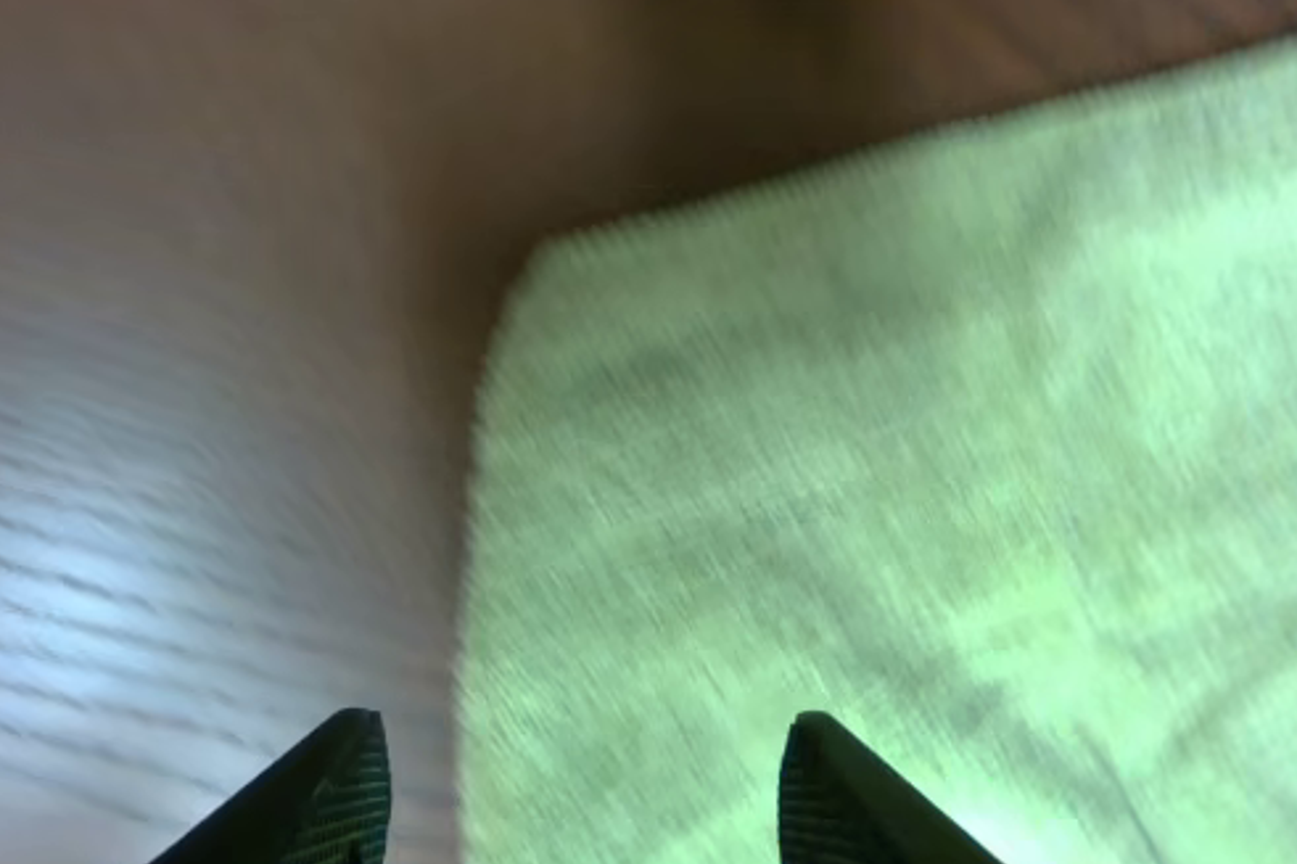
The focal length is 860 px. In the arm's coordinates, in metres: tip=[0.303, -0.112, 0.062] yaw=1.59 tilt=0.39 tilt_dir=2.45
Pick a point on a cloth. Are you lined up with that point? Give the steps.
Cloth: pixel (949, 424)
Where the gripper would land: (471, 563)
Gap right in the picture ≈ 0.103 m
Gap up in the picture ≈ 0.025 m
Picture right, in the arm's axes = (cos(yaw), sin(yaw)) = (cos(1.59), sin(1.59)) = (-0.019, 1.000)
Picture up, in the arm's axes = (-sin(yaw), cos(yaw)) = (-1.000, -0.019)
Move = gap right × picture right + gap up × picture up = 0.103 × (-0.019, 1.000) + 0.025 × (-1.000, -0.019) = (-0.027, 0.103) m
Goal = tip + move = (0.303, -0.112) + (-0.027, 0.103) = (0.276, -0.009) m
Length of the move = √((-0.027)² + 0.103²) = 0.106 m
Lined up (within 0.02 m)? 0.106 ≥ 0.02, so no
